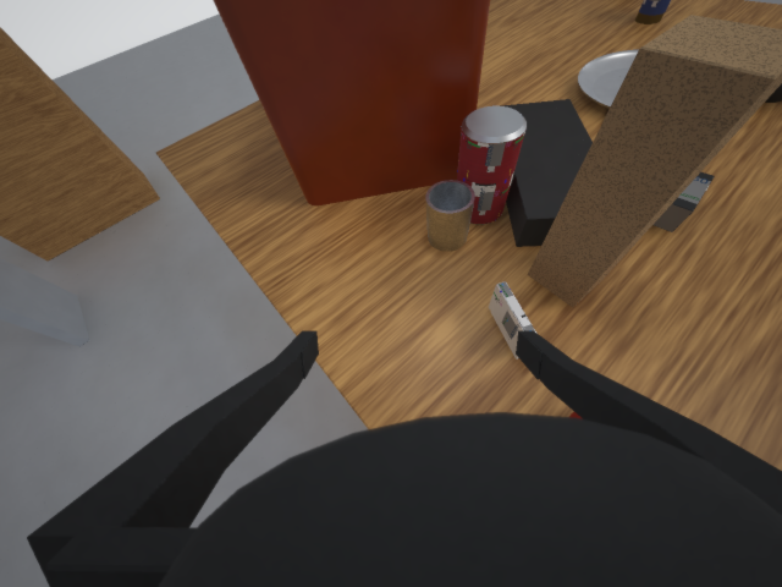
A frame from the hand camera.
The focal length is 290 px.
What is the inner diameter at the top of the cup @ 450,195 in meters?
0.048 m

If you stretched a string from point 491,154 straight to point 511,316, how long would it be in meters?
0.168 m

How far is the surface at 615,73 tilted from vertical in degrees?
87 deg

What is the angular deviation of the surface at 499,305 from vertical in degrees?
0 deg

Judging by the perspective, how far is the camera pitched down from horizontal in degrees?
58 deg

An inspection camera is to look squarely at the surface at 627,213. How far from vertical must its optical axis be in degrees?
90 deg

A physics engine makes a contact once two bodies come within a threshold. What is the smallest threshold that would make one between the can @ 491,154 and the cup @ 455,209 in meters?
0.005 m

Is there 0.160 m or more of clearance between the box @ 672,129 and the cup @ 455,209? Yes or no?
no

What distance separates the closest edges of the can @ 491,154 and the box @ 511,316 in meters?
0.120 m

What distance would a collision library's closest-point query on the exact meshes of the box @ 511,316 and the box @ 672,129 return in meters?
0.057 m

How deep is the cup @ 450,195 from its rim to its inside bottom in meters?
0.061 m

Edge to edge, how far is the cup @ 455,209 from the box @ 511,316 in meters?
0.088 m

